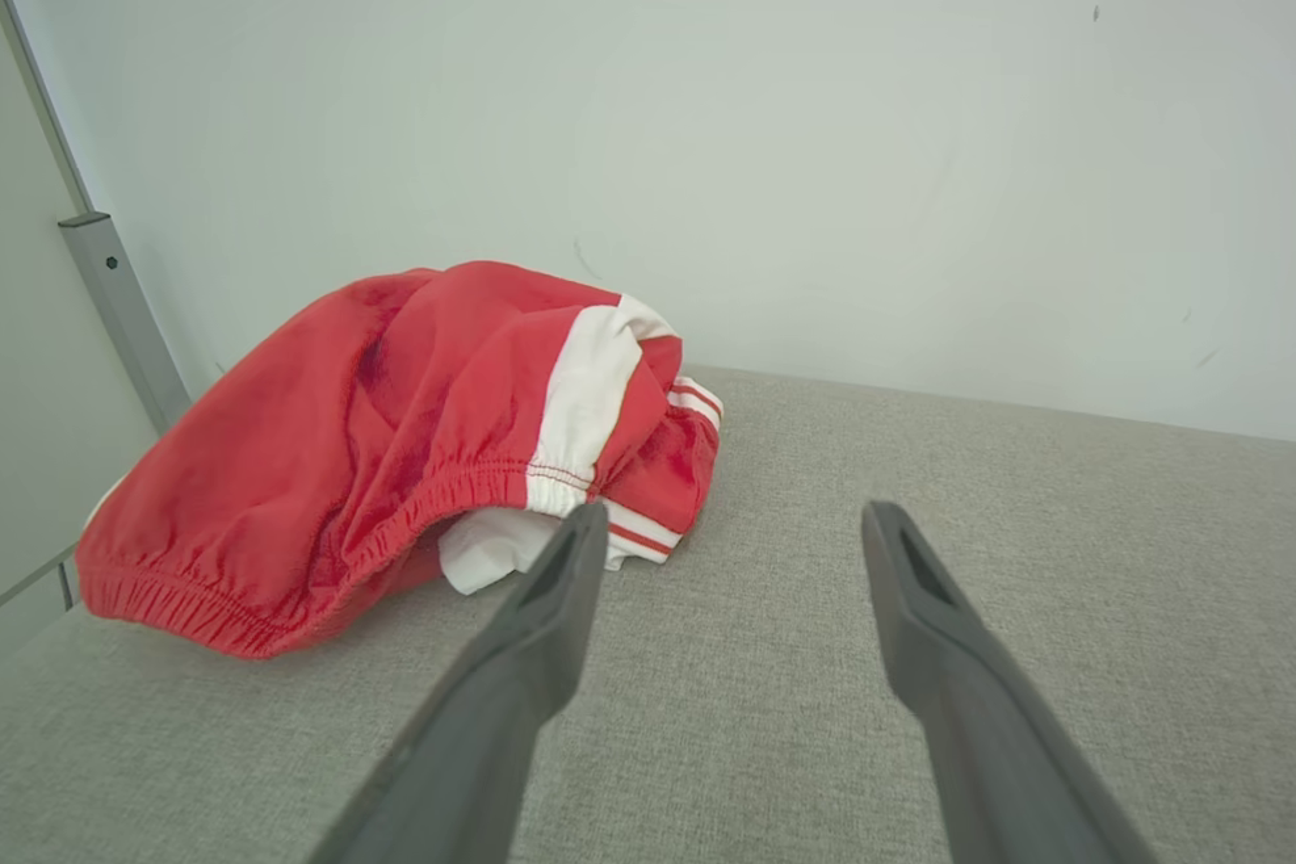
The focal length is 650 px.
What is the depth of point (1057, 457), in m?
0.344
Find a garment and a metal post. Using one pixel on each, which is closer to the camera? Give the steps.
Garment: at (401, 448), depth ≈ 20.8 cm
Metal post: at (124, 317), depth ≈ 61.4 cm
Comparison: 20.8 < 61.4
Closer to the camera: garment
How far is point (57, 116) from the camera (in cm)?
54.3
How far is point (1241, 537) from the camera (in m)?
0.290
